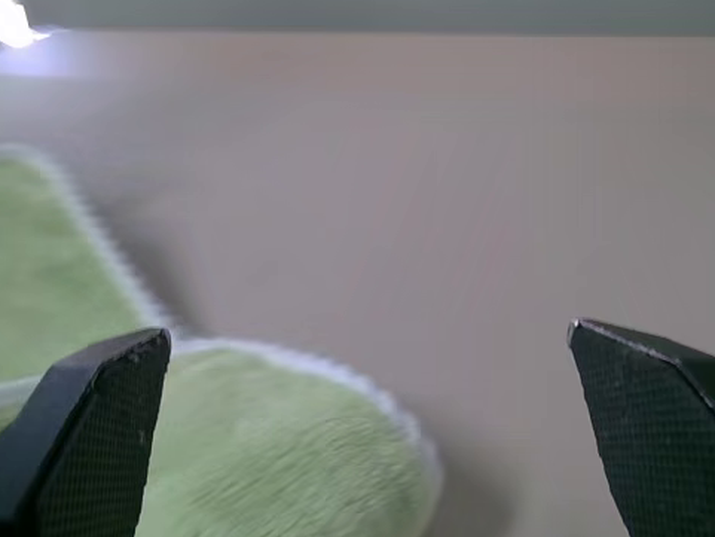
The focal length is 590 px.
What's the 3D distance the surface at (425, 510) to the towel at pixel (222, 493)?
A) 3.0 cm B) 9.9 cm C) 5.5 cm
C
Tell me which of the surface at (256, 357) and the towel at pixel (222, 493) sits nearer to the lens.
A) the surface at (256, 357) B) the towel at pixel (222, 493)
B
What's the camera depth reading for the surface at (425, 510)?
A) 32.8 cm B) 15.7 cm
B
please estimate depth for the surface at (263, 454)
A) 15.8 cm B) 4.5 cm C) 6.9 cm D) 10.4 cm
A
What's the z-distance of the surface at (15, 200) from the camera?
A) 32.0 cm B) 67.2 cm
A
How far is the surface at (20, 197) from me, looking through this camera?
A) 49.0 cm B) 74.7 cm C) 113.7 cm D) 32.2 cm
D
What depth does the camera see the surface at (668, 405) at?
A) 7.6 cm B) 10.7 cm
A
